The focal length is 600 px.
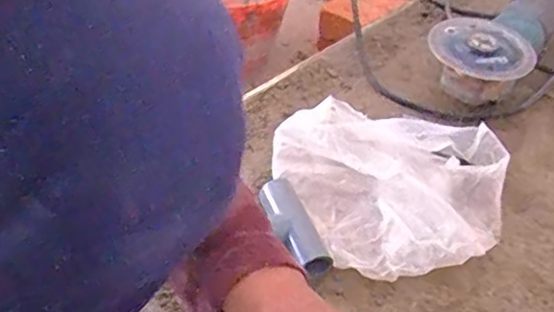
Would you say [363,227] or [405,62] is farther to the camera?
[405,62]

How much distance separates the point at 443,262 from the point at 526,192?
6.06 inches

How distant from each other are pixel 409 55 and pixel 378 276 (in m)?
0.329

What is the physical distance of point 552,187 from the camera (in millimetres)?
550

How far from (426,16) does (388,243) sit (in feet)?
1.298

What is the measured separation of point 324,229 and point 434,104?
231 millimetres

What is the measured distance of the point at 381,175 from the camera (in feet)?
1.524

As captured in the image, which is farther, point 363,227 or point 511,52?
point 511,52

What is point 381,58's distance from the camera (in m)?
0.680

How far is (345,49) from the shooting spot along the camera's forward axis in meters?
0.670

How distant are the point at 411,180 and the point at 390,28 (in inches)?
12.06

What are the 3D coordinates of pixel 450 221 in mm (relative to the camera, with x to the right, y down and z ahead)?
(130, 49, 448)

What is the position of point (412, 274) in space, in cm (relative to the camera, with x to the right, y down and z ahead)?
(10.0, 8.7, 44.2)

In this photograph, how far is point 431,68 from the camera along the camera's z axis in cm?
66.4

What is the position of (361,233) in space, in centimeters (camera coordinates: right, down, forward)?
(6.7, 6.2, 47.5)

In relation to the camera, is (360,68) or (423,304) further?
(360,68)

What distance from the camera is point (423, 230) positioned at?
0.457 m

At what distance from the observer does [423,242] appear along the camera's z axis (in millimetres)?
447

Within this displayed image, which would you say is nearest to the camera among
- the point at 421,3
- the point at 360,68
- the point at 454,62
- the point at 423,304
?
the point at 423,304

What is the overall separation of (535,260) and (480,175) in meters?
0.080

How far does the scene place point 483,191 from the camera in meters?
0.491

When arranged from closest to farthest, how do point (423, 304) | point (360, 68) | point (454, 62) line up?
point (423, 304), point (454, 62), point (360, 68)

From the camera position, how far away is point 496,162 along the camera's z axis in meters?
0.496
